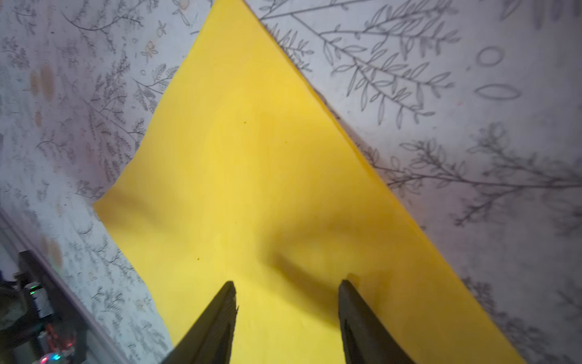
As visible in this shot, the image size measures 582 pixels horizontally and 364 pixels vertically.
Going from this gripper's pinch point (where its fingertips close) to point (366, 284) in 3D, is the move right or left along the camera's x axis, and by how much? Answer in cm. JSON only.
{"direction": "right", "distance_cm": 3.5}

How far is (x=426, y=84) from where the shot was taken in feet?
0.248

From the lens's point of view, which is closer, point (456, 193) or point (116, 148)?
point (456, 193)

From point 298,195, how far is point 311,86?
48mm

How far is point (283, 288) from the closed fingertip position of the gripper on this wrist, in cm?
1.6

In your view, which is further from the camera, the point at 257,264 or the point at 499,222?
the point at 257,264

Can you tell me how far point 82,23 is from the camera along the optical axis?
18.1cm

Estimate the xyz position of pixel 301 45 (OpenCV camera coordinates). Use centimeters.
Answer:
(0.6, -5.7, 9.5)

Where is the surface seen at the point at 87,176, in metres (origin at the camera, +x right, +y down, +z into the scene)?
(-0.204, -0.001, 0.207)

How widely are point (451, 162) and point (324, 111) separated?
0.052 meters

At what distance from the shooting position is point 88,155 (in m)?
0.201

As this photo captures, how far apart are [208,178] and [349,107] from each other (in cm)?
8.9

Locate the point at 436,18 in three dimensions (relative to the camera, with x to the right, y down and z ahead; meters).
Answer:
(0.053, -0.053, 0.073)

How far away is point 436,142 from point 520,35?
3.6 centimetres

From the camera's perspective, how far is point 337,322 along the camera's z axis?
9.8 cm

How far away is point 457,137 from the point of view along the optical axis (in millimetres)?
73

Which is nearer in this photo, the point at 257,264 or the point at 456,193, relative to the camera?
the point at 456,193

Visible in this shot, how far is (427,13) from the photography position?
73mm

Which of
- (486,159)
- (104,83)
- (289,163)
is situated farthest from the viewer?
(104,83)

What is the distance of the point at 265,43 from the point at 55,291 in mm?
401

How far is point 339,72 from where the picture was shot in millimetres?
89

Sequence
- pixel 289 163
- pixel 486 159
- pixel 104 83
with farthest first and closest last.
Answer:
pixel 104 83, pixel 289 163, pixel 486 159

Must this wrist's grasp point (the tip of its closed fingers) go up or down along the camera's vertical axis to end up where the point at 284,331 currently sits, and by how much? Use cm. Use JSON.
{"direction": "down", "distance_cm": 2.8}

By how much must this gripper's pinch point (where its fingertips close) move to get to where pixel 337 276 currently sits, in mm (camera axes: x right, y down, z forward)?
(24, -7, 1)

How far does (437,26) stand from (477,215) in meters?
0.065

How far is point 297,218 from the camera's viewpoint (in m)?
0.102

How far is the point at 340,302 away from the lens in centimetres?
9.3
